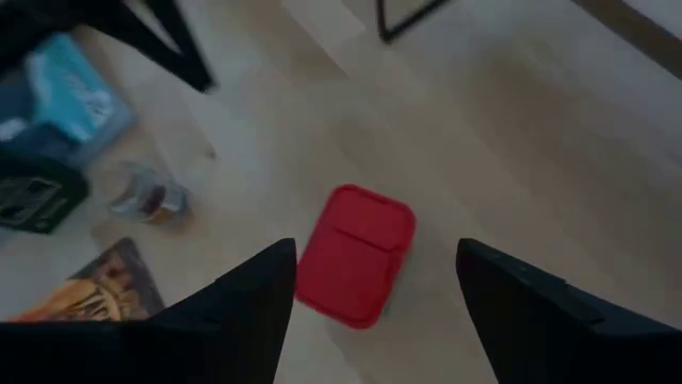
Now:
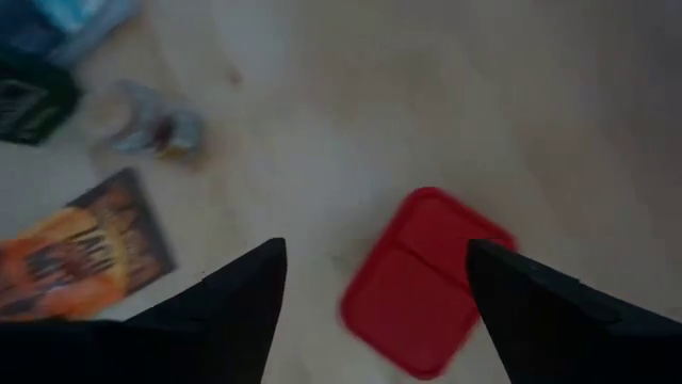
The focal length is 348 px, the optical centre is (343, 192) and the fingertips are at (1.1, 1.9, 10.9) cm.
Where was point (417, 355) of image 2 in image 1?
[352, 307]
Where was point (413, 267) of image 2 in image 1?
[341, 239]
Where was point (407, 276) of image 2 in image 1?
[337, 248]
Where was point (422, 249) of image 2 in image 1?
[345, 225]
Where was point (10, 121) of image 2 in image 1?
[29, 212]
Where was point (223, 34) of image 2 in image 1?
[201, 124]
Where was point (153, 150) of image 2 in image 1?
[146, 214]
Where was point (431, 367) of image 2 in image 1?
[365, 315]
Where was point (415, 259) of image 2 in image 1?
[341, 234]
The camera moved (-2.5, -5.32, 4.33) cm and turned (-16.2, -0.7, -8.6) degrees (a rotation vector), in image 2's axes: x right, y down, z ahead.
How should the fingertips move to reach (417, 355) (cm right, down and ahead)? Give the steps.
In image 1: (352, 307)
Lens distortion: small
Corrected for the turn = (352, 307) rotated by (16.2, 0.7, 8.6) degrees = (346, 205)
Shift in y = 205 − 355 = -150 px
Pixels from centre = 205 − 192 = 13 px
Depth = (focal length × move down − pixels from centre × move ahead) / shift = (348 × (-5.32) − 13 × 4.33) / (-150) = (-1851.36 − 56.29) / (-150) = -1907.65 / (-150) = 12.7 cm
Right of the camera = (x − centre x) × depth / focal length = (417 − 343) × 12.7 / 348 = 2.7 cm
Down from the camera = (y − centre y) × depth / focal length = (355 − 192) × 12.7 / 348 = 5.9 cm
Offset = (right, down, depth) − fingertips = (2.7, 5.9, 12.7) − (1.1, 1.9, 10.9) = (1.6, 4.0, 1.8) cm
Is that point where the fingertips would close? no
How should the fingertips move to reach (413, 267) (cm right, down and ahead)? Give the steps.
In image 1: (341, 239)
Lens distortion: small
Corrected for the turn = (341, 239) rotated by (16.2, 0.7, 8.6) degrees = (346, 140)
Shift in y = 140 − 267 = -127 px
Pixels from centre = 140 − 192 = -52 px
Depth = (focal length × move down − pixels from centre × move ahead) / shift = (348 × (-5.32) − (-52) × 4.33) / (-127) = (-1851.36 − (-225.16)) / (-127) = -1626.2 / (-127) = 12.8 cm
Right of the camera = (x − centre x) × depth / focal length = (413 − 343) × 12.8 / 348 = 2.6 cm
Down from the camera = (y − centre y) × depth / focal length = (267 − 192) × 12.8 / 348 = 2.8 cm
Offset = (right, down, depth) − fingertips = (2.6, 2.8, 12.8) − (1.1, 1.9, 10.9) = (1.5, 0.9, 1.9) cm
Is that point where the fingertips would close? maybe
